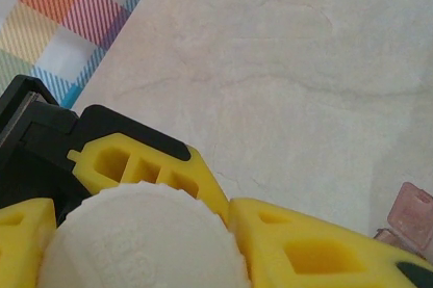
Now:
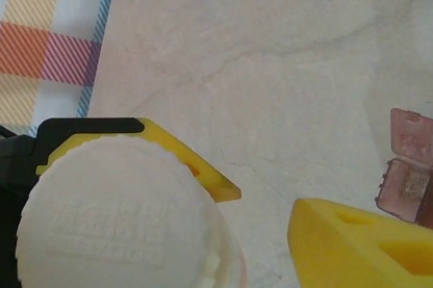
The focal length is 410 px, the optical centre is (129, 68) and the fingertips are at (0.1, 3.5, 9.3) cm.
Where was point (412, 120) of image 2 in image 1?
[422, 200]
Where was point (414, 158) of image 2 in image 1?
[407, 236]
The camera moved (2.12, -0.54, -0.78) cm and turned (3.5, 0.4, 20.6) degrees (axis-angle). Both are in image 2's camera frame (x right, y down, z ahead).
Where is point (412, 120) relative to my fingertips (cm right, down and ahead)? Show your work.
Same point in image 1: (422, 200)
Lens distortion: small
Corrected for the turn = (422, 200) rotated by (-3.5, -0.4, -20.6) degrees = (454, 114)
Disparity in x = 454 - 412 = 42 px
Pixels from centre = 454 - 129 = 325 px
Depth = (focal length * move right - pixels from centre * move ahead) / disparity = (410 * 2.12 - 325 * (-0.78)) / 42 = (869.2 - (-253.5)) / 42 = 1122.7 / 42 = 26.7 cm
Right of the camera: about 18.7 cm
Down from the camera: about 3.4 cm
From the fingertips = (right, down, depth) - fingertips = (18.7, 3.4, 26.7) - (0.1, 3.5, 9.3) = (18.6, -0.1, 17.4) cm
Between the fingers? no
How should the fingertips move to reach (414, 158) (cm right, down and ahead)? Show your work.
Same point in image 1: (407, 236)
Lens distortion: small
Corrected for the turn = (407, 236) rotated by (-3.5, -0.4, -20.6) degrees = (454, 153)
Disparity in x = 454 - 414 = 40 px
Pixels from centre = 454 - 129 = 325 px
Depth = (focal length * move right - pixels from centre * move ahead) / disparity = (410 * 2.12 - 325 * (-0.78)) / 40 = (869.2 - (-253.5)) / 40 = 1122.7 / 40 = 28.1 cm
Right of the camera: about 19.8 cm
Down from the camera: about 6.3 cm
From the fingertips = (right, down, depth) - fingertips = (19.8, 6.3, 28.1) - (0.1, 3.5, 9.3) = (19.7, 2.8, 18.8) cm
Between the fingers? no
